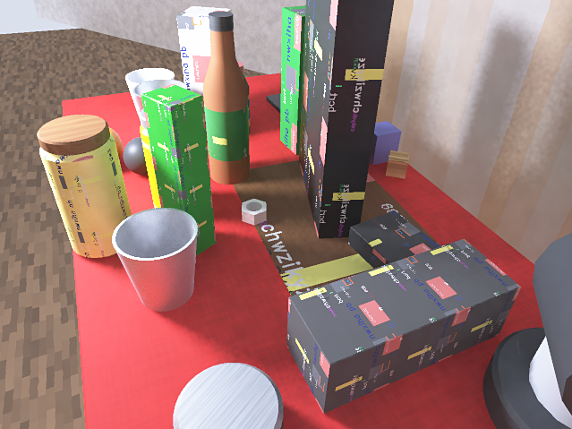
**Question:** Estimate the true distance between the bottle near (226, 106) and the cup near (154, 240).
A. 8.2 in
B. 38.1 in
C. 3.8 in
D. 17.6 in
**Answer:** A. 8.2 in

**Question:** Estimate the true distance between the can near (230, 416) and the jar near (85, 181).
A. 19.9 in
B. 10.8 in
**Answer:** B. 10.8 in

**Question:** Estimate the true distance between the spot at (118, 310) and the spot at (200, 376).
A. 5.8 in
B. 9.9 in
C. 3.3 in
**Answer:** A. 5.8 in

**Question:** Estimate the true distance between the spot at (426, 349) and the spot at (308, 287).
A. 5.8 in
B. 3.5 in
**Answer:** A. 5.8 in

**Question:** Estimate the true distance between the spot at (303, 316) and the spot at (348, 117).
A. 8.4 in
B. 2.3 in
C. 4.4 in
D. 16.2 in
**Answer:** A. 8.4 in

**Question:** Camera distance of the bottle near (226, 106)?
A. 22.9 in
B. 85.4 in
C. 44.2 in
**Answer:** A. 22.9 in

